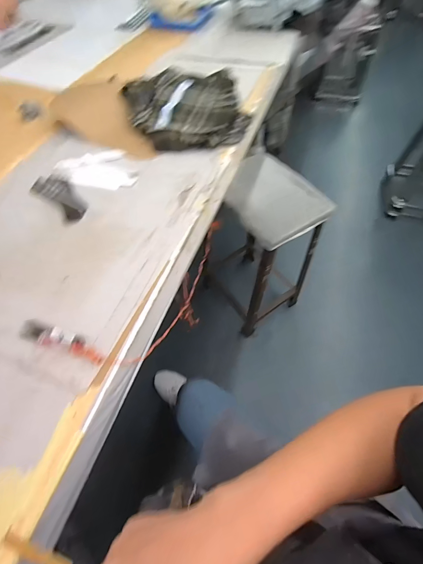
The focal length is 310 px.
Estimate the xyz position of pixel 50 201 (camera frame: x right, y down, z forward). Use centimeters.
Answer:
(-31.8, -15.9, 60.7)

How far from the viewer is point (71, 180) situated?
25.54 inches

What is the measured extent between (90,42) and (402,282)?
1685 millimetres

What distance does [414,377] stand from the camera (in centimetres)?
156.7

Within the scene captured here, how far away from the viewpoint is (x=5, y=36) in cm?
106.7

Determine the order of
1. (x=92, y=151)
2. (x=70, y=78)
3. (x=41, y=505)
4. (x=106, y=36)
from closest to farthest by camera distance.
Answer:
(x=41, y=505), (x=92, y=151), (x=70, y=78), (x=106, y=36)

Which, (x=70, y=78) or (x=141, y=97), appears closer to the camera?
(x=141, y=97)

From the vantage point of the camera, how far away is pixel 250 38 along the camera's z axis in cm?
116.8

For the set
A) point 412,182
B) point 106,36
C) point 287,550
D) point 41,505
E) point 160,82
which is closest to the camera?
point 41,505

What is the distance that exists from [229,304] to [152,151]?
652 millimetres

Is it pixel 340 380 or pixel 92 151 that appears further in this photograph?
pixel 340 380

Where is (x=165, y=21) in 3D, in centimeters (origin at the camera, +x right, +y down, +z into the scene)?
(-16.6, -94.4, 111.4)

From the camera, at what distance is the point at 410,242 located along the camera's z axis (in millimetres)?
1484

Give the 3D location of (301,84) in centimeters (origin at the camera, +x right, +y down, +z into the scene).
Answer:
(63.1, -139.0, 216.6)

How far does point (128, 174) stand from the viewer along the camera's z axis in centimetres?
65.8

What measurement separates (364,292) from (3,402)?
176.2cm

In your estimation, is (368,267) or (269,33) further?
(368,267)

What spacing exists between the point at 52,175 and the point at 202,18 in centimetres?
94.9

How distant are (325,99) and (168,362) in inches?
84.86

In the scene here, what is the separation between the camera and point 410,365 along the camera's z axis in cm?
157.7

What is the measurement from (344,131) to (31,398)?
2.628 m

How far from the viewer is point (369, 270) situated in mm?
1687

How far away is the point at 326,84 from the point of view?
2.132 meters
